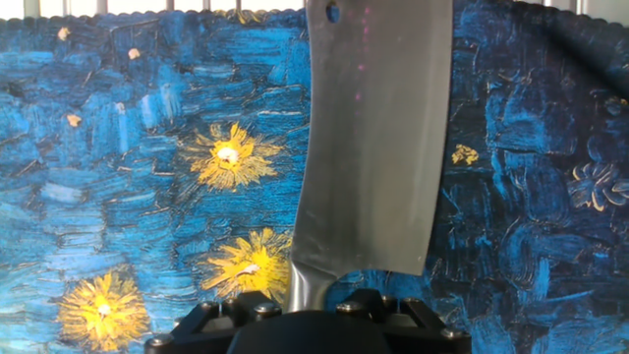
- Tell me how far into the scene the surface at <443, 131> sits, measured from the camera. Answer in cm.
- Approximately 26.7 cm
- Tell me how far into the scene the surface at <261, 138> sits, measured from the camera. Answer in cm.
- Approximately 26.4 cm
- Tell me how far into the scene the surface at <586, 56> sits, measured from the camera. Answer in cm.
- Approximately 25.3 cm
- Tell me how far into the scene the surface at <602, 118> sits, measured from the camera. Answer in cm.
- Approximately 27.1 cm
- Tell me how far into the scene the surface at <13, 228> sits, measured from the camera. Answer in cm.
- Approximately 26.0 cm
